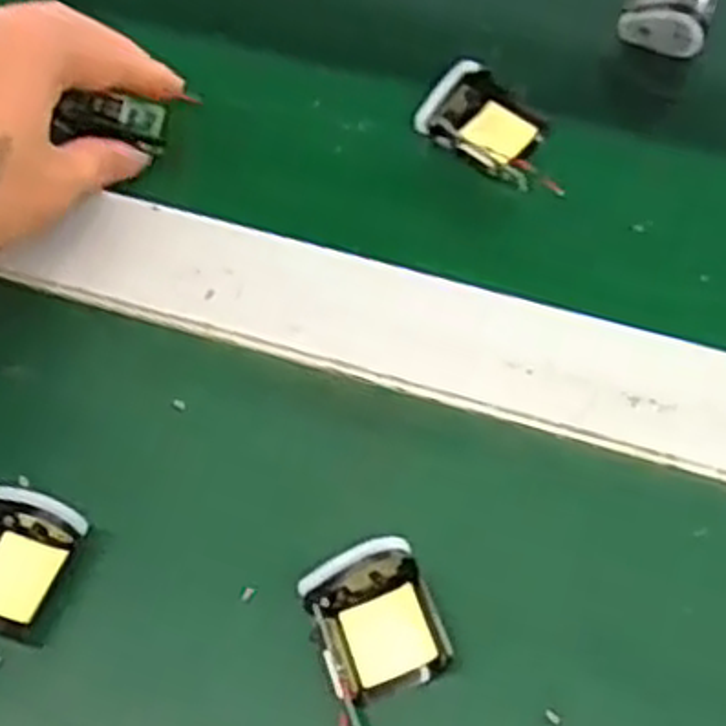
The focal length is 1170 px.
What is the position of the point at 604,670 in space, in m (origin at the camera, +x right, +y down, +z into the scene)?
(0.073, 0.093, 0.354)

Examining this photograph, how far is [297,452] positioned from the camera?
39.6cm

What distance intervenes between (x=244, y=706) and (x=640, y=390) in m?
0.17

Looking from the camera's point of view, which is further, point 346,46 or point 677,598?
point 346,46

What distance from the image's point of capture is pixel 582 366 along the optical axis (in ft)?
1.34

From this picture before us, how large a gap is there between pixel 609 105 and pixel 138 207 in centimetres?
19.6

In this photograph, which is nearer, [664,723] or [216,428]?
[664,723]

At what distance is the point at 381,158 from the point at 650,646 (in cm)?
22.7

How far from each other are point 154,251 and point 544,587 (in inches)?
7.54

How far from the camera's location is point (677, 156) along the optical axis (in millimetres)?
464

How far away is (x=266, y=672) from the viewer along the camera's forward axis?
14.38 inches

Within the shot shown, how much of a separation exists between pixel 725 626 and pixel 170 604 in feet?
0.57

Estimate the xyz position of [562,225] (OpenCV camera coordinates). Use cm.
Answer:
(7.8, -5.3, 45.2)

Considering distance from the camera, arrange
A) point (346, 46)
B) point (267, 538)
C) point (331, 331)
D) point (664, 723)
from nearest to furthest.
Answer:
point (664, 723) < point (267, 538) < point (331, 331) < point (346, 46)

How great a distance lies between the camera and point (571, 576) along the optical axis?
14.51 inches

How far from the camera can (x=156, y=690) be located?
368 mm

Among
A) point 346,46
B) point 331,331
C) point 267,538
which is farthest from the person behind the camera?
point 346,46

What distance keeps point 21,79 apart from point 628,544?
25.3 centimetres

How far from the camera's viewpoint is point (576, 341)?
41.4 centimetres

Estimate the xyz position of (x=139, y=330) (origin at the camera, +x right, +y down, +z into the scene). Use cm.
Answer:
(-7.9, -1.2, 42.6)

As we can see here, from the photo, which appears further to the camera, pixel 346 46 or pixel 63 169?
pixel 346 46

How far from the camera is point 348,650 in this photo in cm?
36.2

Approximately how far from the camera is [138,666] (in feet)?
1.22
